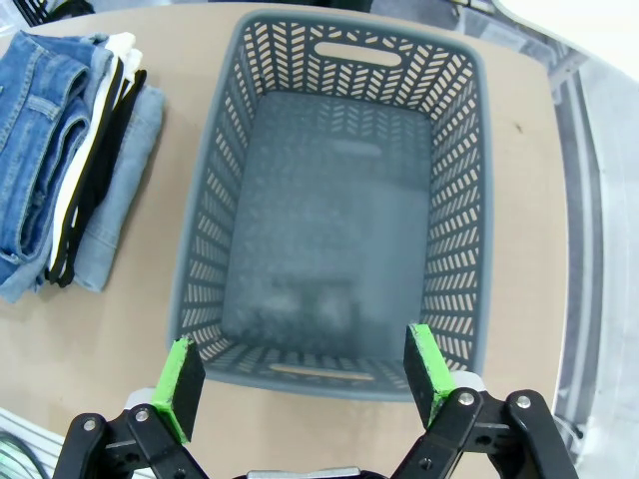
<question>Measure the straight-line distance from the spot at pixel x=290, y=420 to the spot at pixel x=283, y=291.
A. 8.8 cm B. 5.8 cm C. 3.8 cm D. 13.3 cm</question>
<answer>D.</answer>
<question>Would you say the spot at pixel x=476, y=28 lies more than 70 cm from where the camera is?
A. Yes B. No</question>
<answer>A.</answer>
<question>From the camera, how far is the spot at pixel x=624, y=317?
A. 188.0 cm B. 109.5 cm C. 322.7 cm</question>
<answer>B.</answer>
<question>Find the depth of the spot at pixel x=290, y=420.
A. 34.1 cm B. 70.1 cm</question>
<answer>A.</answer>
